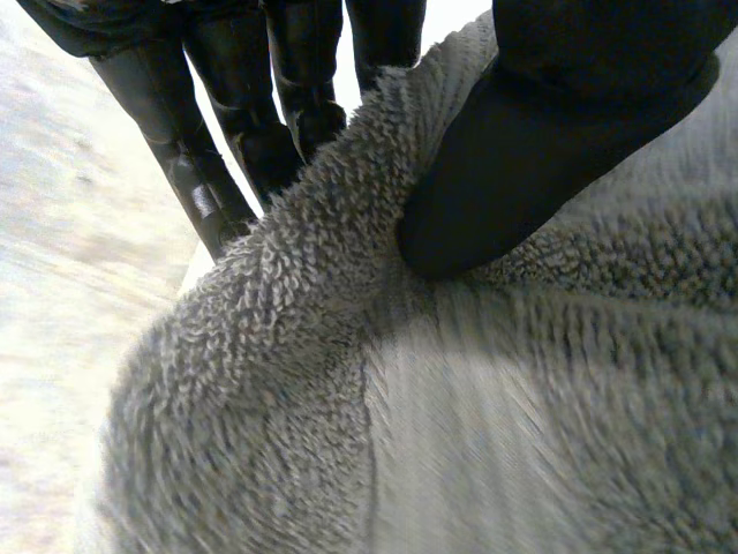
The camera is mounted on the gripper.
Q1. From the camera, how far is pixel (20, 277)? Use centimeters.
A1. 47.7 cm.

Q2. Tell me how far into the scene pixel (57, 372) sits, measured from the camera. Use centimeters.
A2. 49.1 cm.

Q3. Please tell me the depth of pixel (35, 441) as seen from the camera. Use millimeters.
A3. 475 mm.

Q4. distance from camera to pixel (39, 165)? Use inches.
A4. 19.5 in.

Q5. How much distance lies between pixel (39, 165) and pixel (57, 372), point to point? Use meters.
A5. 0.228 m.

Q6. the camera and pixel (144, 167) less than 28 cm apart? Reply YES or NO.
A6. NO.

